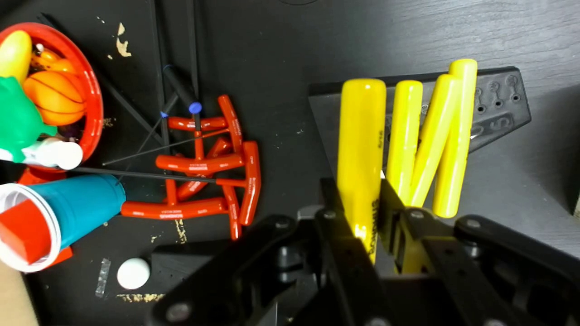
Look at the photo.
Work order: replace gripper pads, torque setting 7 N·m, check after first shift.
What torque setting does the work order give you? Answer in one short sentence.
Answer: The work order gives a torque setting of 7 N·m.
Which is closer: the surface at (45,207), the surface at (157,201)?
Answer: the surface at (45,207)
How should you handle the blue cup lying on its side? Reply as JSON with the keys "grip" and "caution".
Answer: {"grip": "Close gently around the outside of the cup's wall", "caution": "Avoid squeezing hard or tipping it, so the red item in its mouth doesn't fall out"}
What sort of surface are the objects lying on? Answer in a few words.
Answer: A dark, scuffed tabletop
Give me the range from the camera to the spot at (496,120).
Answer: 30.9 cm
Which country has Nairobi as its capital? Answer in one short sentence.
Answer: Nairobi is the capital of Kenya.
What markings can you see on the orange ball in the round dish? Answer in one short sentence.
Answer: It has dark curved lines like those on a basketball.
